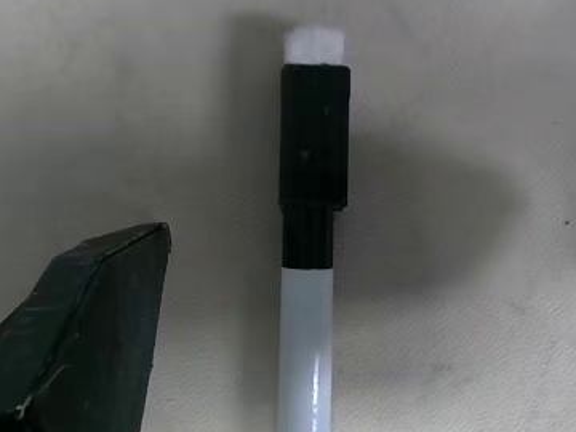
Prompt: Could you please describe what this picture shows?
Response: A marker with a white barrel, a black cap and a fuzzy white tip lies on a pale, textured surface, with a dark gripper finger at the lower left.

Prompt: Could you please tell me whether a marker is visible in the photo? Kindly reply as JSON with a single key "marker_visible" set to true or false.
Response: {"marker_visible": true}

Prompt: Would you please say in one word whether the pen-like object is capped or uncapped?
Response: Capped

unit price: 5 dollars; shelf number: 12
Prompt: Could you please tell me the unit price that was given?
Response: 5 dollars

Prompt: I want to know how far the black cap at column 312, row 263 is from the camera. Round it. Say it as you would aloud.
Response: Eleven centimetres.

